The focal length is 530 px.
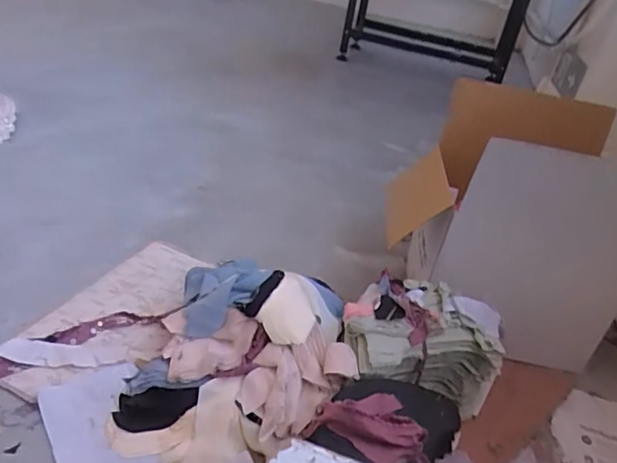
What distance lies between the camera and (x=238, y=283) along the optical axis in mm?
961

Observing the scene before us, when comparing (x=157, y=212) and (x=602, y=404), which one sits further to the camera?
(x=157, y=212)

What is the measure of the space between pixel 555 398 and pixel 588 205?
41.5cm

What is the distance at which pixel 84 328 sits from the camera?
1063 mm

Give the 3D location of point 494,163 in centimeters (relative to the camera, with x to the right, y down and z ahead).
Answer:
(34.7, -12.8, 99.4)

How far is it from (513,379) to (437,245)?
34.4 cm

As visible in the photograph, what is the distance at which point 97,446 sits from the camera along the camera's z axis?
86.9 cm

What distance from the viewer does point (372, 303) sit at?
3.130 feet

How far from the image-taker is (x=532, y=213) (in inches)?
42.53

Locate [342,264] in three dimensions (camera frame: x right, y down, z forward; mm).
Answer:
(92, 91, 1461)

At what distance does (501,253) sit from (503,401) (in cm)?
31.2

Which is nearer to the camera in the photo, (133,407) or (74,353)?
(133,407)

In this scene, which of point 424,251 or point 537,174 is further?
point 424,251

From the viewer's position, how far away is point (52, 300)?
1.13 meters

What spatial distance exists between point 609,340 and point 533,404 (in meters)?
0.33

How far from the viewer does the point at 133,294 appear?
118.2 centimetres

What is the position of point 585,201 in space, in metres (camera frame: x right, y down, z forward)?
(0.548, -0.059, 1.051)

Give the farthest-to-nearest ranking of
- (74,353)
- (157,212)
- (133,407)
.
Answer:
(157,212) → (74,353) → (133,407)

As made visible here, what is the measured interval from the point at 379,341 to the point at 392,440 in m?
0.20

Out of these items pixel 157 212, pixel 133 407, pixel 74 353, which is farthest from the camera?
pixel 157 212

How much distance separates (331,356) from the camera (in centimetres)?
90.4

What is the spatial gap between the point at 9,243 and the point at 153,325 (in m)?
0.45

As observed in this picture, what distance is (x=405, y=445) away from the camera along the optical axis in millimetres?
722
